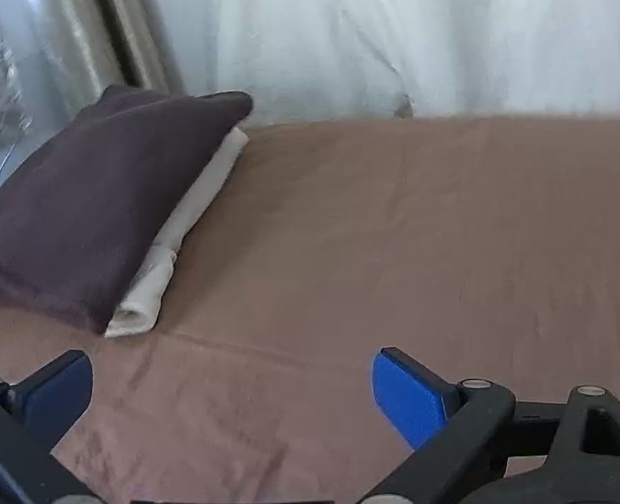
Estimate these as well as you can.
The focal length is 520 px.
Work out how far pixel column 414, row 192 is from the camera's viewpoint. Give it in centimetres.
About 50.3 cm from the camera.
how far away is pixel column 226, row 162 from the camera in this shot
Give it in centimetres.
Roughly 61.2 cm from the viewpoint.
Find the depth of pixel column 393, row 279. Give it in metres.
I'd estimate 0.412 m.
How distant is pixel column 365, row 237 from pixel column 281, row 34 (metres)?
About 0.609 m apart.
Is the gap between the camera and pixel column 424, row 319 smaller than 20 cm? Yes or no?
no
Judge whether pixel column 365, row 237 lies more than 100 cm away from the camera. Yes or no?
no
